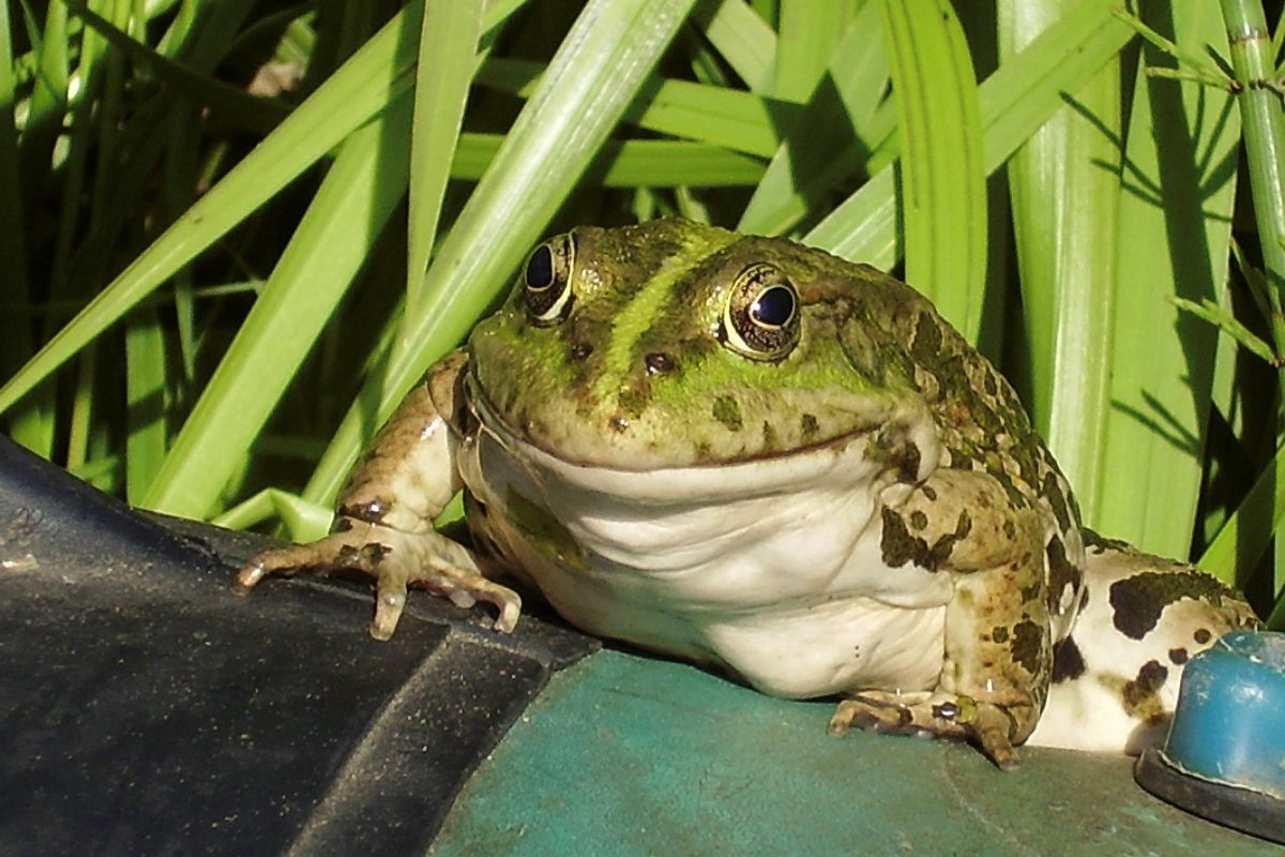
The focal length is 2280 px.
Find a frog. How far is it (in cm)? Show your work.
Pixel: (767, 496)
Edge pixels: (412, 396), (1253, 619)
Span in pixels = √((1253 − 412)² + (619 − 396)²) = 870 px
Actual span ≈ 6.8 cm
Depth = focal length × actual span ÷ span in pixels = 2280 × 6.8 ÷ 870 = 17.8 cm
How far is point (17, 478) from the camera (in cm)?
15.8
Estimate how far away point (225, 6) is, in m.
0.223
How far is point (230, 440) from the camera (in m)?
0.193
